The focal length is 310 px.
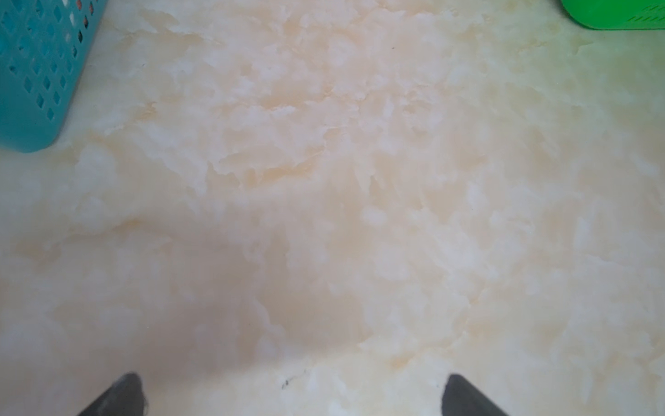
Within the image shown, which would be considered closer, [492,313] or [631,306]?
[492,313]

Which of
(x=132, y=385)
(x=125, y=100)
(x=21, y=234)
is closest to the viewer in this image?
(x=132, y=385)

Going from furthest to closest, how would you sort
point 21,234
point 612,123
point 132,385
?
point 612,123
point 21,234
point 132,385

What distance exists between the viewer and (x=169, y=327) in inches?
6.44

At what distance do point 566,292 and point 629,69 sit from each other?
0.669ft

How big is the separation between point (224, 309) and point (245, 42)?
7.06 inches

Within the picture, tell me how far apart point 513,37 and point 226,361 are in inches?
12.79

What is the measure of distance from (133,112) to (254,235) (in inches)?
4.46

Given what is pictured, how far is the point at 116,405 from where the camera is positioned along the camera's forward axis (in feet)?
0.238

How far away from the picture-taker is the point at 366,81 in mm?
240

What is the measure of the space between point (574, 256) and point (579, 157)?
0.076 m

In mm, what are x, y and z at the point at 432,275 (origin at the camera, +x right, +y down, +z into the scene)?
(64, 42, 211)

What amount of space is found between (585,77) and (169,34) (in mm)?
338

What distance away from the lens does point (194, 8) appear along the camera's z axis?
222mm

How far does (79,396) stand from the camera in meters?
0.144

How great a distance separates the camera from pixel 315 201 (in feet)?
0.673

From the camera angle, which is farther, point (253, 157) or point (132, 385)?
point (253, 157)

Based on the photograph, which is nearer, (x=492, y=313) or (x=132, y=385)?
(x=132, y=385)

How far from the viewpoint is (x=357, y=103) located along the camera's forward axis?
0.234 m

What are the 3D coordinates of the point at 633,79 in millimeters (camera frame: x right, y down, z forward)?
(253, -102, 303)

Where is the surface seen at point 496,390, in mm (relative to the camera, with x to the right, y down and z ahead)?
(99, 105, 201)

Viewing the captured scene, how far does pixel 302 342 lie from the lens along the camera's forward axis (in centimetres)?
18.0

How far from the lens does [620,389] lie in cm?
22.1
